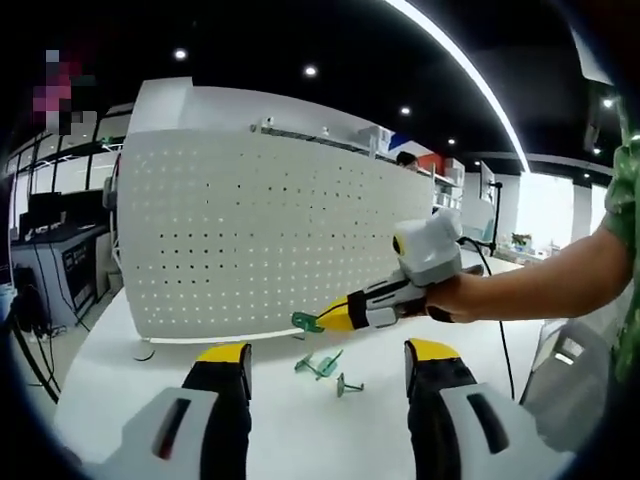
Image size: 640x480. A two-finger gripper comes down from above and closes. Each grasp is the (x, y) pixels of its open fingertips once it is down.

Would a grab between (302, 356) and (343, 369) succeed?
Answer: Yes

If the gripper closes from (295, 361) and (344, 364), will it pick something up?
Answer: Yes

